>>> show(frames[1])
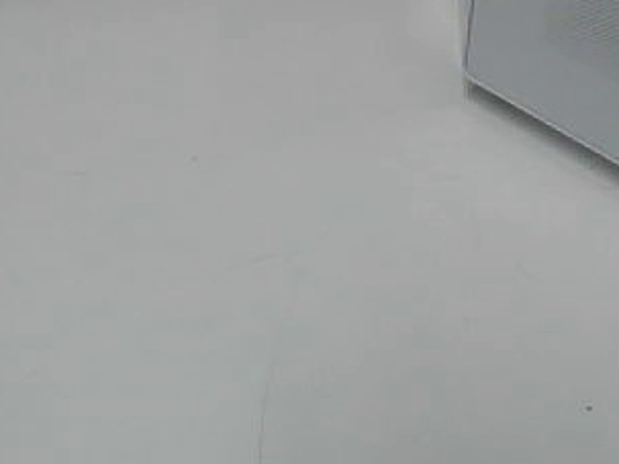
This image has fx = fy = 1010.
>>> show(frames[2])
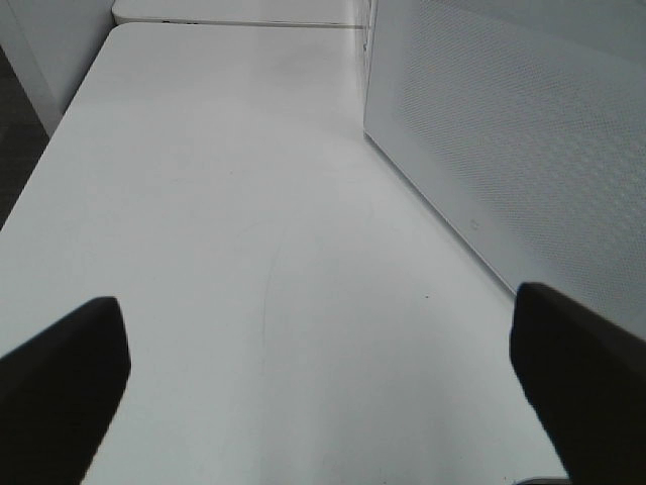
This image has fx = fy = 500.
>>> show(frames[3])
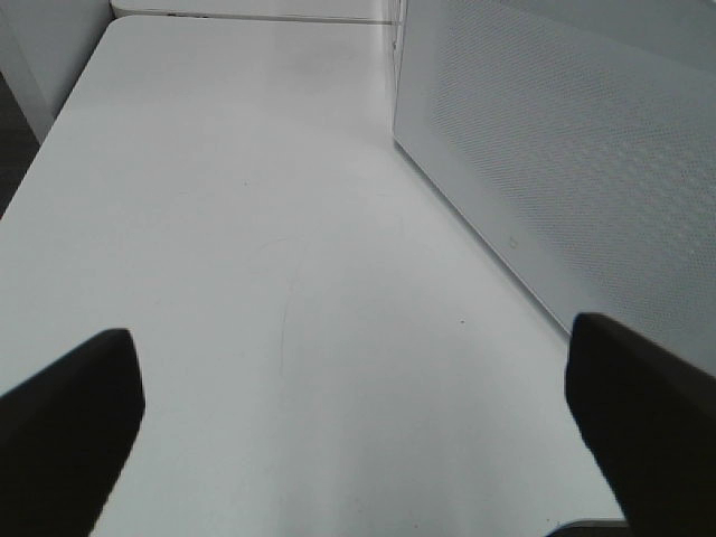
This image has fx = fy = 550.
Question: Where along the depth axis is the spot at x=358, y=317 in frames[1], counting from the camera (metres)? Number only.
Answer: 0.431

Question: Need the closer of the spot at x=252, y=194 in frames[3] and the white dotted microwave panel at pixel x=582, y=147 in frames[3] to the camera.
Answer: white dotted microwave panel at pixel x=582, y=147 in frames[3]

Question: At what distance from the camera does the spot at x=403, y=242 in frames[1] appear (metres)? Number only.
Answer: 0.459

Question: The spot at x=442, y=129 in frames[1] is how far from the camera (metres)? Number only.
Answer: 0.510

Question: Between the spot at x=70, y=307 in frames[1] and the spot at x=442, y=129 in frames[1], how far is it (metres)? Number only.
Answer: 0.202

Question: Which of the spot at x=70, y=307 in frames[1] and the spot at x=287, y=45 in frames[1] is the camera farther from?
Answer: spot at x=287, y=45 in frames[1]

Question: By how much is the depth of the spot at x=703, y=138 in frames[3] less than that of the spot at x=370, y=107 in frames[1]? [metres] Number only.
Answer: 0.257

